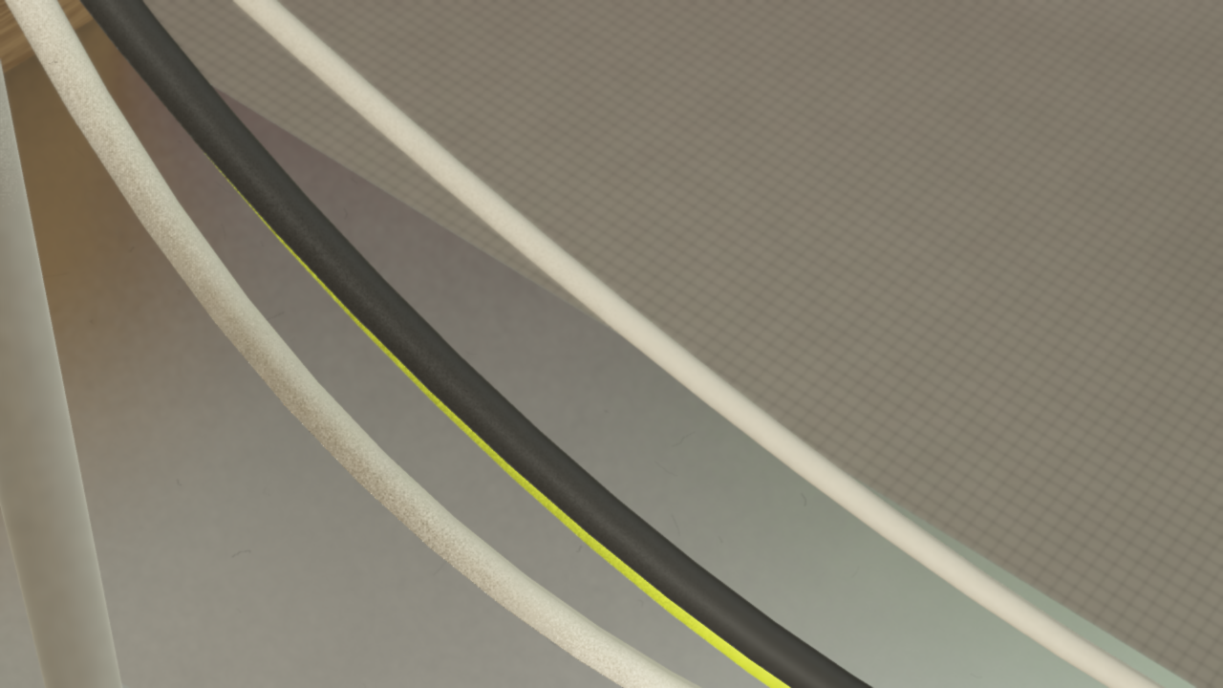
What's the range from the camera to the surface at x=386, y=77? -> That's 80.1 inches.
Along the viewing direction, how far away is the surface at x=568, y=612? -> It's 14.7 inches away.
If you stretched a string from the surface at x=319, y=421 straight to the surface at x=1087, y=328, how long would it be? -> About 62.4 inches, straight-line.
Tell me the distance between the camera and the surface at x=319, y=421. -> Approximately 14.3 inches.
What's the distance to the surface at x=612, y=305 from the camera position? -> Depth: 12.1 inches.
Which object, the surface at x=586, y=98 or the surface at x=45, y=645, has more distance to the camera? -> The surface at x=586, y=98 is the more distant one.
